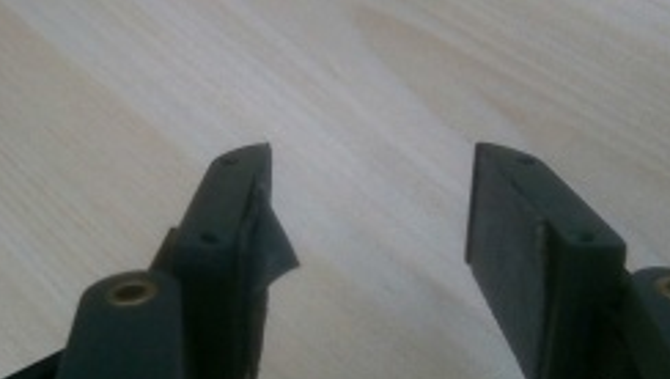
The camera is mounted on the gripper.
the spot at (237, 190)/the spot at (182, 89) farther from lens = the spot at (182, 89)
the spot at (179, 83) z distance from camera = 173 mm
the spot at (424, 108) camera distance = 164 mm
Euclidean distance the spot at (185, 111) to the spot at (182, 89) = 8 mm
